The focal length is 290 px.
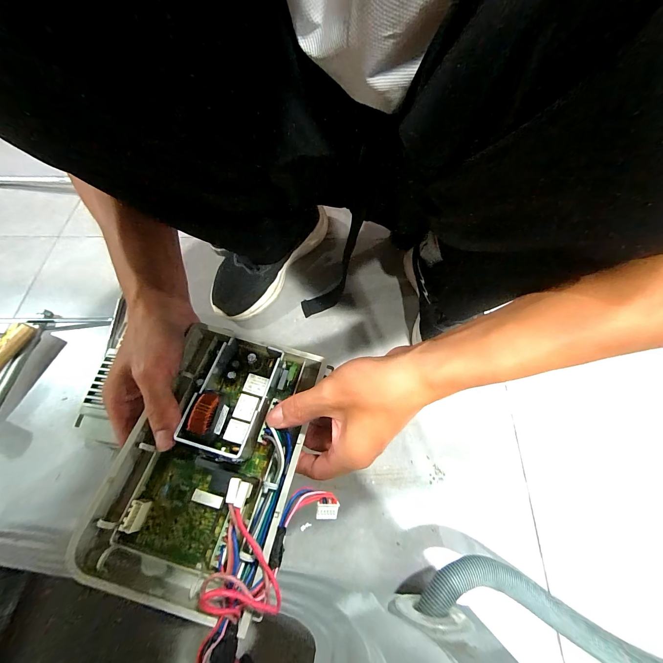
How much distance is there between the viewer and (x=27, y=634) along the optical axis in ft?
1.06

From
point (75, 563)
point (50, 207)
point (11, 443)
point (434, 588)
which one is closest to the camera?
point (75, 563)

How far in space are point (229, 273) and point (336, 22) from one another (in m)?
0.34

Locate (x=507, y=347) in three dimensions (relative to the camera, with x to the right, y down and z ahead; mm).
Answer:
(99, 9, 161)

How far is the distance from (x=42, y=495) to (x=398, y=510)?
1.501 ft

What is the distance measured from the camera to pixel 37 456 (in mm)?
393

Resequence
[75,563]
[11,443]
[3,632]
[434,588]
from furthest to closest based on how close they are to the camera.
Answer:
1. [11,443]
2. [3,632]
3. [434,588]
4. [75,563]

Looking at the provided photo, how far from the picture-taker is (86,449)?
1.306 ft

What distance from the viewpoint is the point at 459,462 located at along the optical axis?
1.224 ft

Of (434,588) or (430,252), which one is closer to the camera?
(434,588)

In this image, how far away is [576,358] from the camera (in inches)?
6.13

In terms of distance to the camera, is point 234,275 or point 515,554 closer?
point 515,554

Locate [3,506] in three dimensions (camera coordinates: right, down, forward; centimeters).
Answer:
(-42.0, 22.4, 36.7)

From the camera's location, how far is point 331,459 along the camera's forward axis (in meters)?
0.20

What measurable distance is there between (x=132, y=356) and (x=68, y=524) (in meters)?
0.35

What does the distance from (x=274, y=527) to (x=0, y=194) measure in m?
0.93

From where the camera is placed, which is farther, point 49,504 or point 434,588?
point 49,504

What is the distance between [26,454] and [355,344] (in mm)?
482

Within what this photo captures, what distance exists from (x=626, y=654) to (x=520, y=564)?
97 mm

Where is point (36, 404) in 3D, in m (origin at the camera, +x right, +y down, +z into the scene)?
(-0.432, 0.107, 0.420)

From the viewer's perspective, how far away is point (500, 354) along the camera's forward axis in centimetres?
16.2

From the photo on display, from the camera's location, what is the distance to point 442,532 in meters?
0.34

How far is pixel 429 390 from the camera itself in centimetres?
17.5
